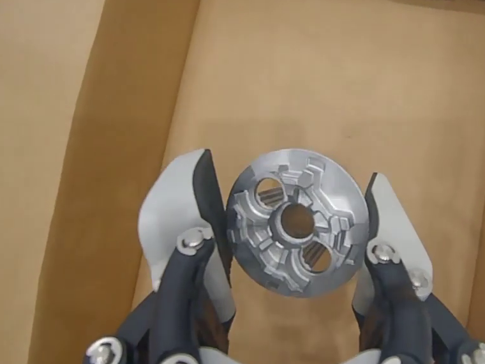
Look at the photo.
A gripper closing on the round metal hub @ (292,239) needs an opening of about 5.4 centimeters.
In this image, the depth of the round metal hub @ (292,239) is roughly 11.8 centimeters.
